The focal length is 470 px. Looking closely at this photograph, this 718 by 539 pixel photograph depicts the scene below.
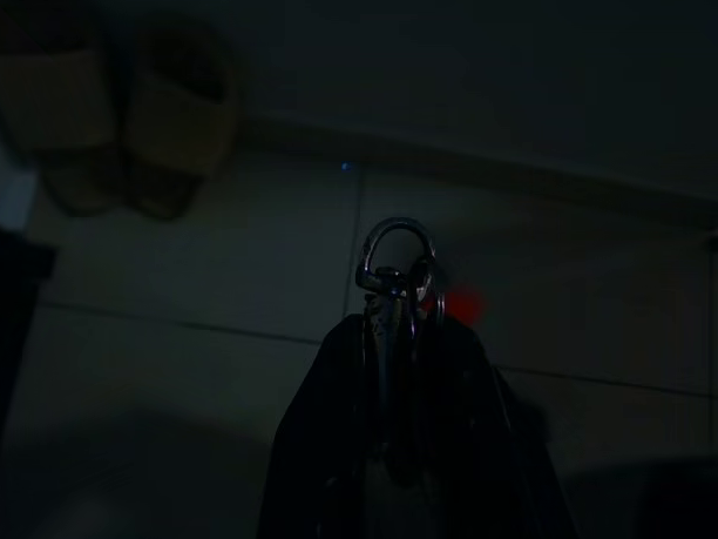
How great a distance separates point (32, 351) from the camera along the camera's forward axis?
610 mm

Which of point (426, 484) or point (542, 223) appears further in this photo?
point (542, 223)

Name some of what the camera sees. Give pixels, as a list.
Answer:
- keys (394, 267)
- tiled floor (219, 381)

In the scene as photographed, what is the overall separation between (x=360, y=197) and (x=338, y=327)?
2.114 ft

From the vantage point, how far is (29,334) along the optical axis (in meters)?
0.609

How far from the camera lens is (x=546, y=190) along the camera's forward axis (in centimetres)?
79.1

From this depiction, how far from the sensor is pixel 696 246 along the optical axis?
0.818 m

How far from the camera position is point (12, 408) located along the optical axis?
0.604m

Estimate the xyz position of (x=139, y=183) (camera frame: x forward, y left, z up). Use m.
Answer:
(0.581, 0.273, 0.106)

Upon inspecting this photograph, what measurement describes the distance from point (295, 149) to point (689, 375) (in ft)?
2.464

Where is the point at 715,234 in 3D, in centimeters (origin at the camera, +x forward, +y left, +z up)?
(82.8, -63.8, 6.3)

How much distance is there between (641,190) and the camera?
0.774 meters

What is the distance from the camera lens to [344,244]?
70.2 centimetres

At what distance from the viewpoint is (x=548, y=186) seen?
0.787m

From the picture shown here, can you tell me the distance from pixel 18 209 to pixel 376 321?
65.9cm

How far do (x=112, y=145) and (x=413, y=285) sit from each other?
1.772 feet

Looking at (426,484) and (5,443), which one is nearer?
(426,484)
